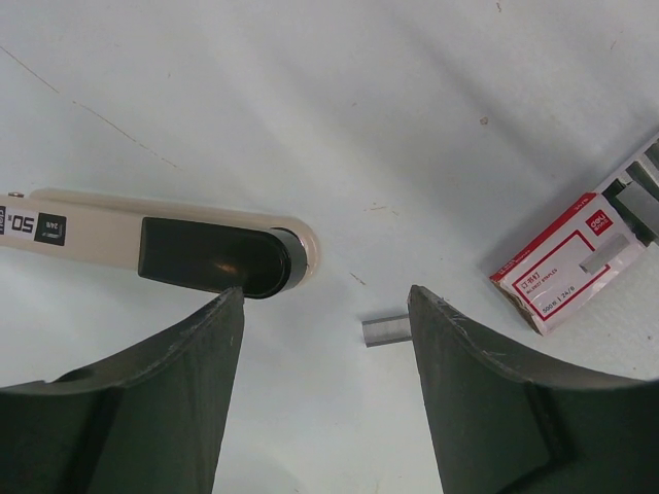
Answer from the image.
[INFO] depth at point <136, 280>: 21.9 centimetres
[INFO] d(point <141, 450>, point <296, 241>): 11.3 centimetres
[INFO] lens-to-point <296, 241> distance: 17.4 centimetres
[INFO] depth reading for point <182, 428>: 8.9 centimetres
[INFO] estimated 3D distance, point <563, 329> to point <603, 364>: 3.0 centimetres
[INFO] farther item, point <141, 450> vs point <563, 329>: point <563, 329>
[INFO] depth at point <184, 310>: 22.0 centimetres
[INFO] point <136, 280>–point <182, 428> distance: 15.1 centimetres
